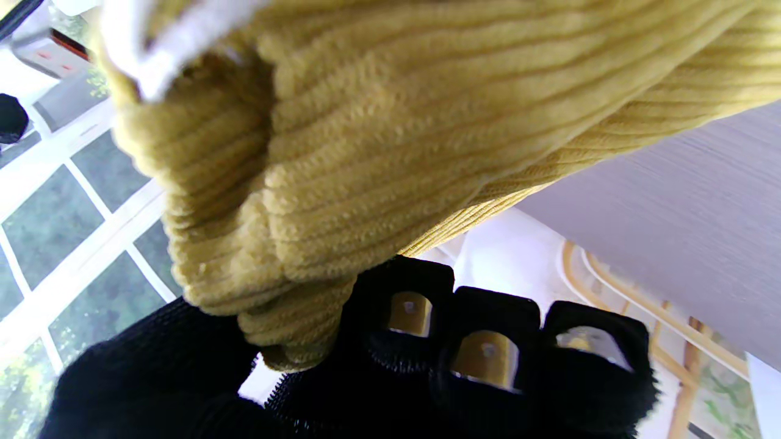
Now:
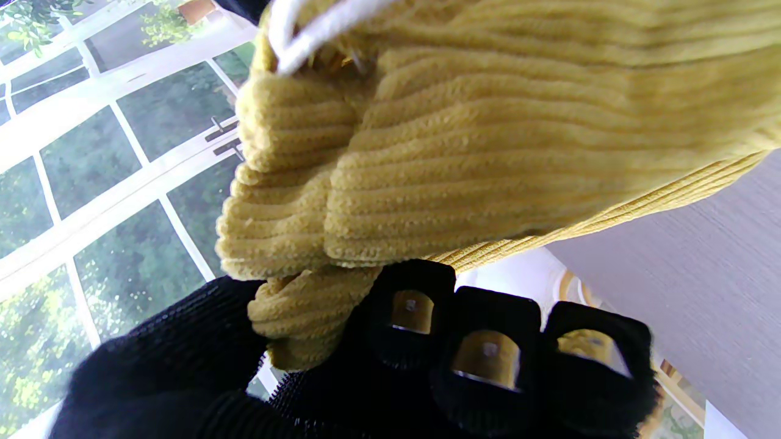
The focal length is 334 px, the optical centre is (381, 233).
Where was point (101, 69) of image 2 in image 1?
[52, 129]
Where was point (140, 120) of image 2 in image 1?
[97, 172]
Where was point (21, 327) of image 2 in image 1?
[4, 412]
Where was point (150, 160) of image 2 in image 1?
[112, 211]
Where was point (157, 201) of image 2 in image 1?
[125, 252]
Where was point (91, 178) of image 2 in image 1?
[56, 241]
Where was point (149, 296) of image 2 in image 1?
hidden
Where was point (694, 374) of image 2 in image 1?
[725, 326]
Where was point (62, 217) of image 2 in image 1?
[32, 288]
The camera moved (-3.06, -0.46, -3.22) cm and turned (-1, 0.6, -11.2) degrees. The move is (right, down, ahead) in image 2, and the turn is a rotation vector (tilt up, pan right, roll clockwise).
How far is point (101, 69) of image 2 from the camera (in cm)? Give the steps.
Match in image 1: (52, 129)
Lens distortion: small
Corrected for the turn = (52, 129) rotated by (1, -0.6, 11.2) degrees = (70, 58)
Shift in x = 70 - 101 = -31 px
Pixels from centre = 70 - 381 = -311 px
Depth = (focal length * move right - pixels from centre * move ahead) / shift = (334 * (-3.06) - (-311) * (-3.22)) / (-31) = (-1022.04 - 1001.42) / (-31) = -2023.46 / (-31) = 65.3 cm
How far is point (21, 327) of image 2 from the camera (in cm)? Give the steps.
Match in image 1: (4, 412)
Lens distortion: too large to triangulate
Depth by eye: about 43.9 cm
